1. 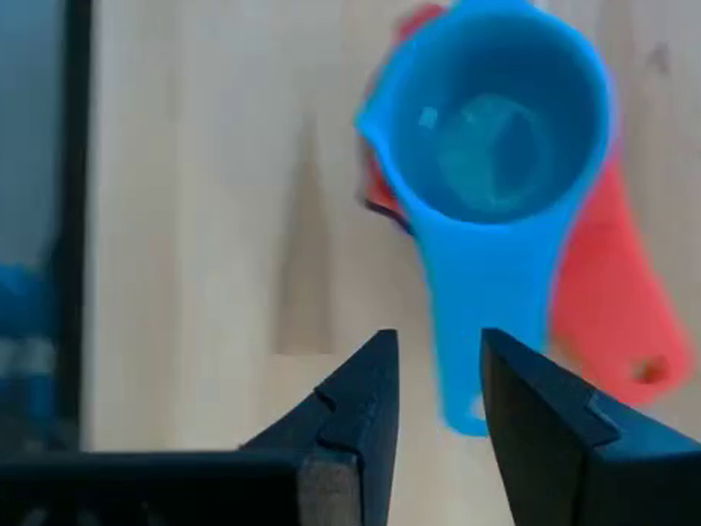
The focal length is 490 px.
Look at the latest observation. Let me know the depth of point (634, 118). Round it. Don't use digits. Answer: Nineteen centimetres
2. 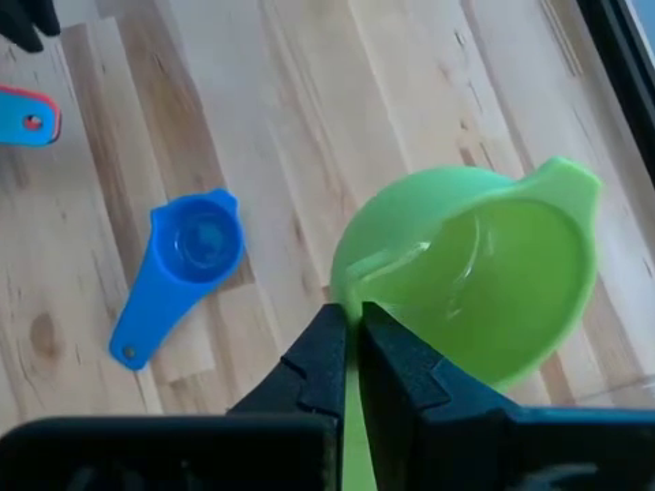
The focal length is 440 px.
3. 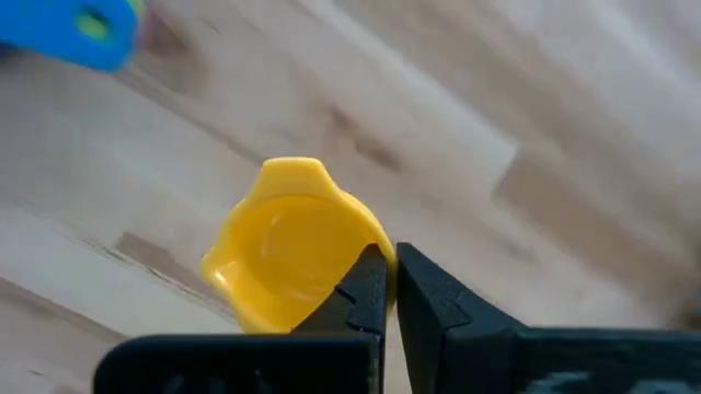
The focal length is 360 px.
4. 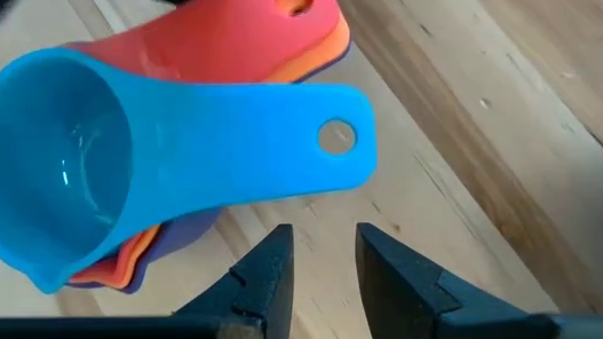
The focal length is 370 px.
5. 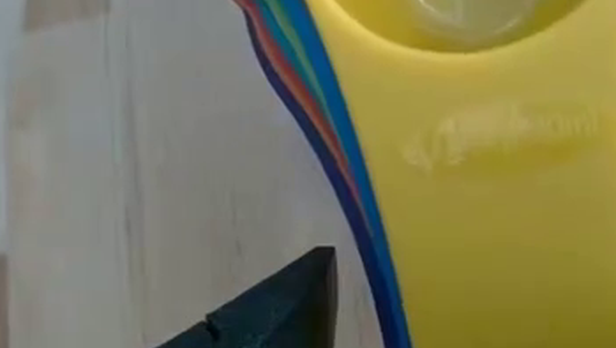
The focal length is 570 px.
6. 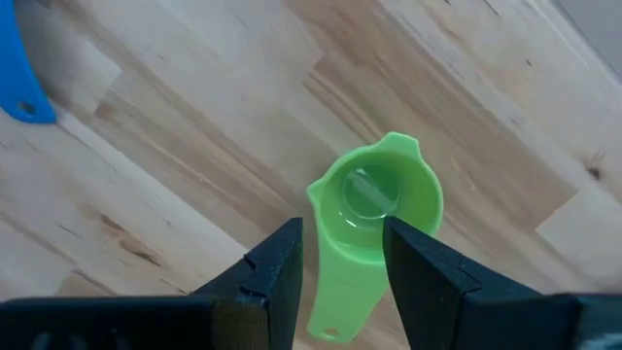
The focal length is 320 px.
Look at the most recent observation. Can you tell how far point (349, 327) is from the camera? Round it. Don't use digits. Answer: Nineteen centimetres
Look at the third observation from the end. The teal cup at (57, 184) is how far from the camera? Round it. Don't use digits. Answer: Fourteen centimetres
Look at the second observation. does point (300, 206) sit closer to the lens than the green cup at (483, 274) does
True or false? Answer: False
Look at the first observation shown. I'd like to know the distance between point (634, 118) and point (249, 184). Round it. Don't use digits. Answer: Eighteen centimetres
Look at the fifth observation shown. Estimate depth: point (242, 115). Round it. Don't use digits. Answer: Seventeen centimetres
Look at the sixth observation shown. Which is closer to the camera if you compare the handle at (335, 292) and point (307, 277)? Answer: The handle at (335, 292)
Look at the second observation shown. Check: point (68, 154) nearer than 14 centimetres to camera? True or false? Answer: False
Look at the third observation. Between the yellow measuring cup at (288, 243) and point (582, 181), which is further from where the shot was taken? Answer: Point (582, 181)
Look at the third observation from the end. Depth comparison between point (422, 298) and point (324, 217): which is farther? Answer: Point (324, 217)
